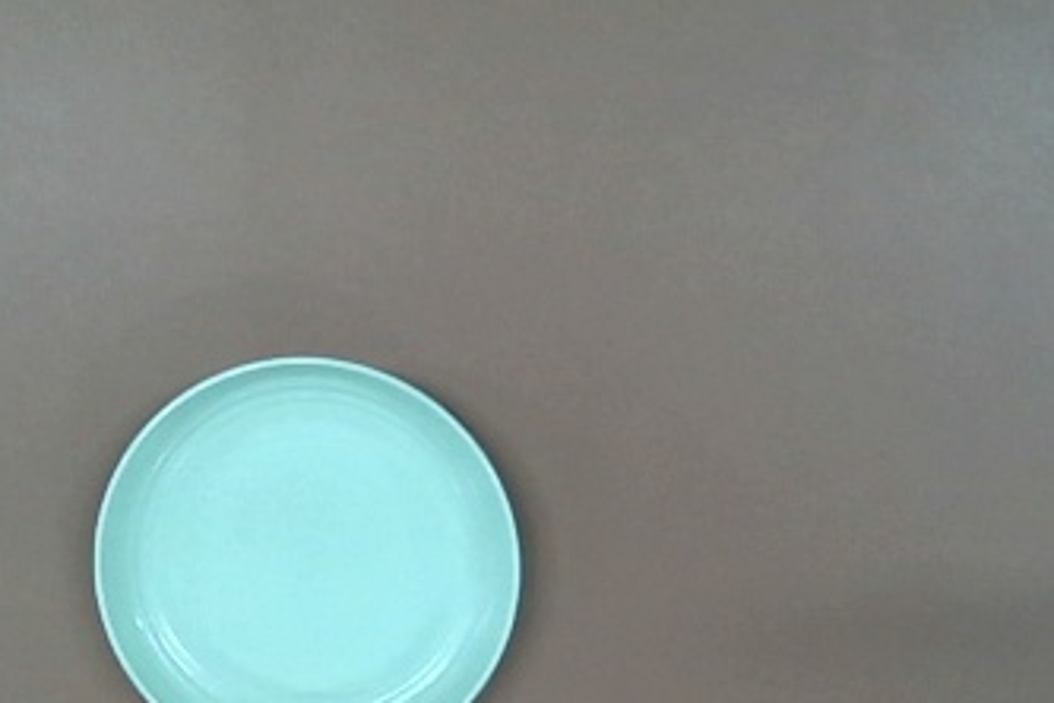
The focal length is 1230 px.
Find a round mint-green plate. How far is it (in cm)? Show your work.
Position in the image: (308, 562)
Opposite edges: (96, 565), (517, 565)
Apparent size = 517 − 96 = 421 px
Physical size ≈ 19.7 cm
Depth = focal length × physical size ÷ apparent size = 1230 × 19.7 ÷ 421 = 57.6 cm
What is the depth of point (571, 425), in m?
0.581
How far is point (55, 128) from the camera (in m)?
0.562
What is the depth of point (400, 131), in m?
0.559
